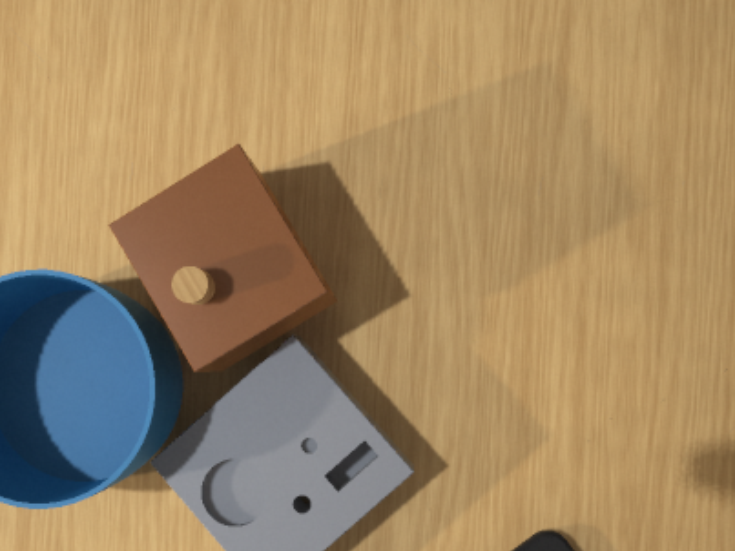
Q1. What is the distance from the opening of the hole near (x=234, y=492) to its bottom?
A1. 0.6 cm

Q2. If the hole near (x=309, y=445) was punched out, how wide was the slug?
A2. 0.7 cm

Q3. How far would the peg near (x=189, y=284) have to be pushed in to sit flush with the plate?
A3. 1.4 cm

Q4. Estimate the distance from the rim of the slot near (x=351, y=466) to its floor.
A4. 1.5 cm

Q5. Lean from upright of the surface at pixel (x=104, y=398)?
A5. 90°

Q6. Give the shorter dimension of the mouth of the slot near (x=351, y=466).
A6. 1.0 cm

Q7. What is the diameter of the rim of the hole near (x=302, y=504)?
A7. 0.9 cm

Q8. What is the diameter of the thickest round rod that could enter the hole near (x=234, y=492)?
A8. 3.2 cm

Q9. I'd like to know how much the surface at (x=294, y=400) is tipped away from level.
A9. 0°

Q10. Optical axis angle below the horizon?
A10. 84°

